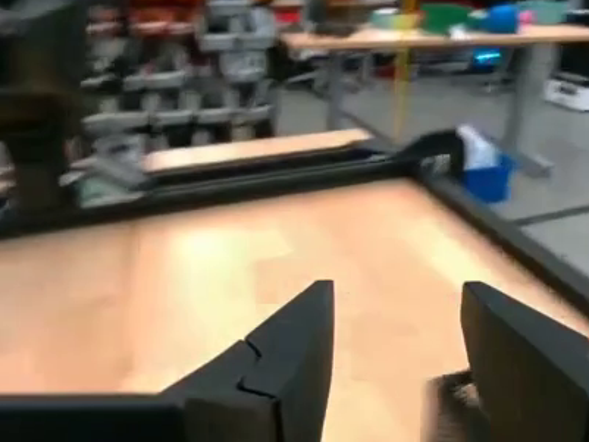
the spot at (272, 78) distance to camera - 81.7 inches
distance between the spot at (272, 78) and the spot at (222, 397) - 83.3 inches
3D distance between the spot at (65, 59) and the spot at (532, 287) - 13.4 inches
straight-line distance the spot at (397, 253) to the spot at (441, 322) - 3.6 inches
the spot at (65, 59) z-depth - 10.5 inches
